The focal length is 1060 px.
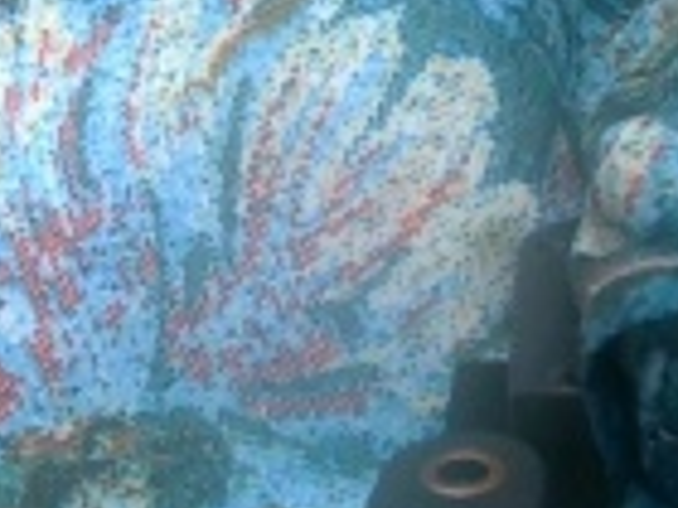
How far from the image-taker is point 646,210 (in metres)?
0.088

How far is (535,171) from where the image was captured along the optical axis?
0.116 metres

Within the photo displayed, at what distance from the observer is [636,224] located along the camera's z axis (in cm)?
8.9

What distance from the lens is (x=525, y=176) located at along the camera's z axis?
0.116 meters

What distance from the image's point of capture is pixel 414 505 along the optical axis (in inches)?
2.79
